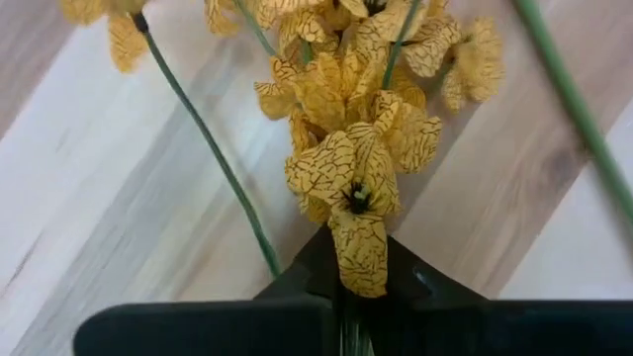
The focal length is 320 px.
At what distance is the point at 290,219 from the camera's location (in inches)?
4.51

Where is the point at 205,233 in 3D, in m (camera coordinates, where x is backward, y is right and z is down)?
(-0.115, -0.041, 0.019)

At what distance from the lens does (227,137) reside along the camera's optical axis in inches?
4.48

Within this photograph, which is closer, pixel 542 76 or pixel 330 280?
pixel 330 280

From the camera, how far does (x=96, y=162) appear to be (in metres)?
0.114

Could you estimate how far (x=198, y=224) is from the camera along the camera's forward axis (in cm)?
11.5

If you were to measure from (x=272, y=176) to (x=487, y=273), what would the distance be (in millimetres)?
85

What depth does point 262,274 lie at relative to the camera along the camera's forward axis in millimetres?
115

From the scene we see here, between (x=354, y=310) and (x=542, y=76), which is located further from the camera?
(x=542, y=76)

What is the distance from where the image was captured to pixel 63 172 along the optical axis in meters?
0.114

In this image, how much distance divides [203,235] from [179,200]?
0.050 feet

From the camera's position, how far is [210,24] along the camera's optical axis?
10.6cm

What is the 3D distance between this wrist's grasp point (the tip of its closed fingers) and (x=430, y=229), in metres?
0.030

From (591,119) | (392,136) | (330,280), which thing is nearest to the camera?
(330,280)

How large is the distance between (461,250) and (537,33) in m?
0.082

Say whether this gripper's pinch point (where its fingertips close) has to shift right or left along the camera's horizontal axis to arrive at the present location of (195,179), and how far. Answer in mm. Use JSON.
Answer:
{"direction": "left", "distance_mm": 55}

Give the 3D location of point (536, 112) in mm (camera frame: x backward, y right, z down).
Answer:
(-114, 78, -25)

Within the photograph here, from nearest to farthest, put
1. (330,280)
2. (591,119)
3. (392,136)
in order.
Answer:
1. (330,280)
2. (392,136)
3. (591,119)

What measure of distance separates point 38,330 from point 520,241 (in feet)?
0.586

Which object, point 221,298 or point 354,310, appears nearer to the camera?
point 354,310

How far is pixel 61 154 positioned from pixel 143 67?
0.142 ft

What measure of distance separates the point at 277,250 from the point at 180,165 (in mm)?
46

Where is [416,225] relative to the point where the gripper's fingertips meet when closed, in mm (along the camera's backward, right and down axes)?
(-5, 25, -3)

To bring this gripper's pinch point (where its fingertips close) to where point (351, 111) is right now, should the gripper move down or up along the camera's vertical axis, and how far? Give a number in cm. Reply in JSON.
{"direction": "up", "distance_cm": 3.8}

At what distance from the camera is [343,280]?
0.237 feet

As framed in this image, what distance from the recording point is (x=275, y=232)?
0.376ft

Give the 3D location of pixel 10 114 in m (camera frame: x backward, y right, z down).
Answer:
(-0.113, -0.111, -0.024)
